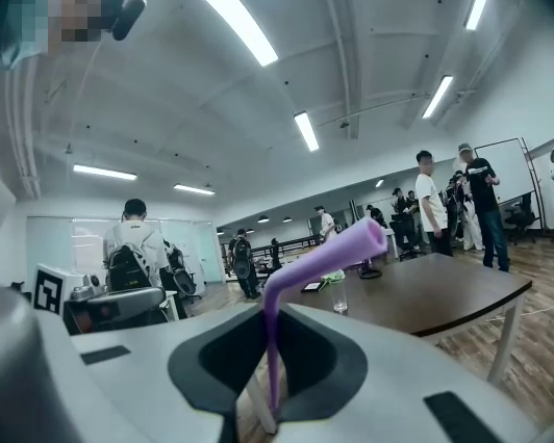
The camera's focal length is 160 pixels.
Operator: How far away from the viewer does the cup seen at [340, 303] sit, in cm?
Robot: It's roughly 58.3 cm from the lens.
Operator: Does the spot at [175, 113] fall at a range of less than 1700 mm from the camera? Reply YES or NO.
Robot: NO
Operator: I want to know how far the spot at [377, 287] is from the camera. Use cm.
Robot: 68.3 cm, roughly.
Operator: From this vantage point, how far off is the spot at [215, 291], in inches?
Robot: 168.5 in or so.
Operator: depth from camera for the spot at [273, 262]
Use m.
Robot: The spot at [273, 262] sits about 3.786 m away.
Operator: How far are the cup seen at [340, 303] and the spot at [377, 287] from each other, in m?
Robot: Just about 0.270 m.
